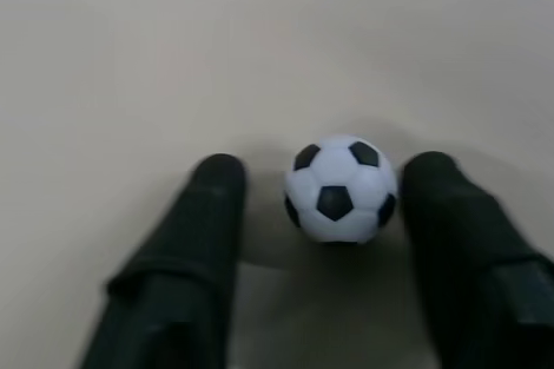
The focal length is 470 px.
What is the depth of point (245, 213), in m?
0.10
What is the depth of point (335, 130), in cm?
11.5
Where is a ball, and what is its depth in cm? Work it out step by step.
Position in the image: (341, 191)
Endpoints: (286, 187), (397, 191)
Span in the image = sqrt((397 - 286)^2 + (191 - 187)^2) = 111 px
Real span ≈ 2.3 cm
Distance = focal length * real span / span in the image = 470 * 2.3 / 111 = 9.7 cm
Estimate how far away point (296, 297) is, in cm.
9.0
